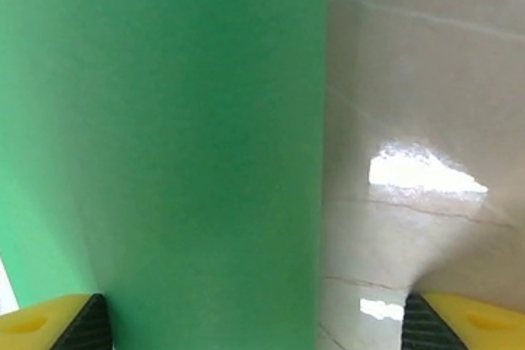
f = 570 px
[INFO] the paper at pixel (125, 48) offset above or below gripper aim (wrist camera): Up by 4.6cm
[INFO] L/R of the paper at pixel (125, 48) w.r.t. gripper: Left
[INFO] the paper at pixel (125, 48) camera distance: 7.6cm
